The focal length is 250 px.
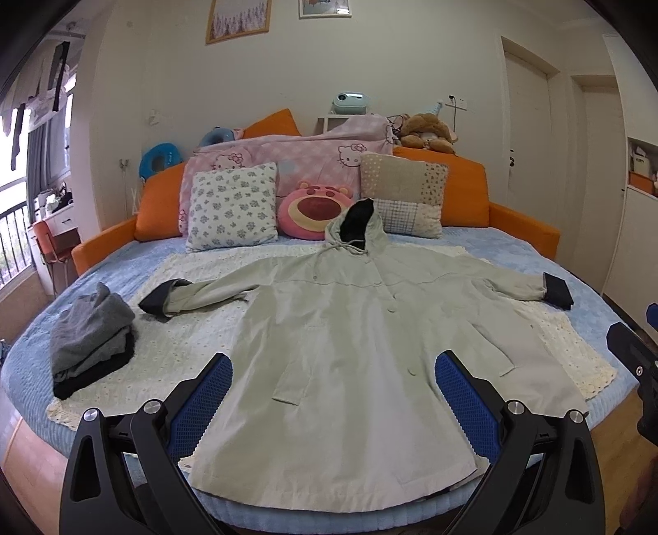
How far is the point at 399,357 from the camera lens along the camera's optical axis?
361mm

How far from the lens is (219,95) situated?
1.158 metres

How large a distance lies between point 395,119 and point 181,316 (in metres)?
1.460

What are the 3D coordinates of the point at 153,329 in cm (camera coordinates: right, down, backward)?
(-43.0, 11.1, -49.3)

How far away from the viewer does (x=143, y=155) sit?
122.0 cm

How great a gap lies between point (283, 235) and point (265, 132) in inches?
25.94

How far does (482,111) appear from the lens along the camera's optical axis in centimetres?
122.5

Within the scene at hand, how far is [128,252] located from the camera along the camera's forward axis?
979mm

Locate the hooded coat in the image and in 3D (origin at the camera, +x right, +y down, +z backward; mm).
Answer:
(341, 329), at (18, 82, -450)

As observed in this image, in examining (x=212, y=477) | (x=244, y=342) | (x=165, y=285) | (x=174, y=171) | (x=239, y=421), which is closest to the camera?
(x=212, y=477)

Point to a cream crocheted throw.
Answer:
(173,338)

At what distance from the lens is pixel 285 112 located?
48.15 inches

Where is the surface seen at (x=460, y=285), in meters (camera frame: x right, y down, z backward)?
(0.321, 0.004, -0.575)

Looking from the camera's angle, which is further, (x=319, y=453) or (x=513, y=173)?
(x=513, y=173)

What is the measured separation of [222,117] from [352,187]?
97.6 cm

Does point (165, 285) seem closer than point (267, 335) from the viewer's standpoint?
No

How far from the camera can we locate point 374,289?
57.5cm

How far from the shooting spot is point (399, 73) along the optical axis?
115.0 cm

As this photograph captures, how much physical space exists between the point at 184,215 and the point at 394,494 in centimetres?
133.1
